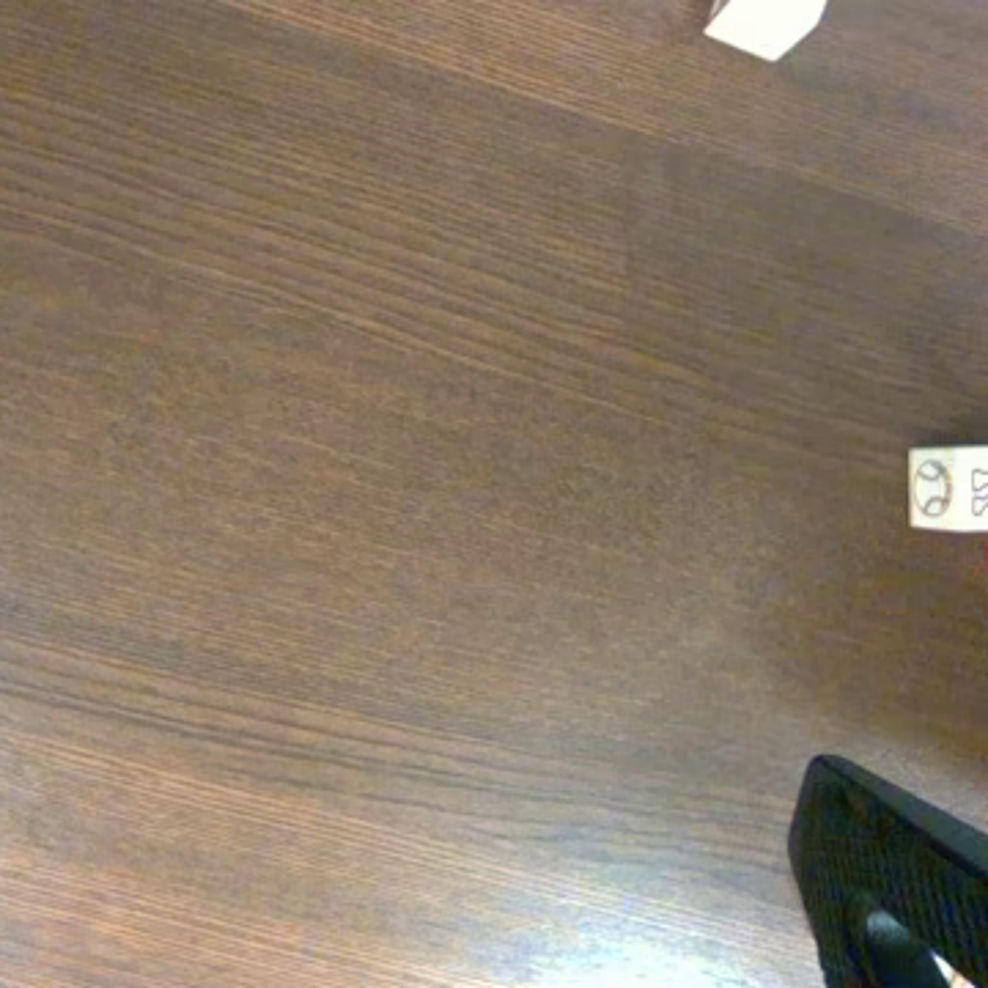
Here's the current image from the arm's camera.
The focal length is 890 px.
**How far do I need to slide sideways to line up with the block at (972, 481)?
(a) 21.9 cm to the right
(b) 21.9 cm to the left**
(a)

**Please estimate how far the block at (972, 481) lies ahead of the gripper tips along its pointing axis.
(a) 21.6 cm
(b) 10.3 cm**
(a)

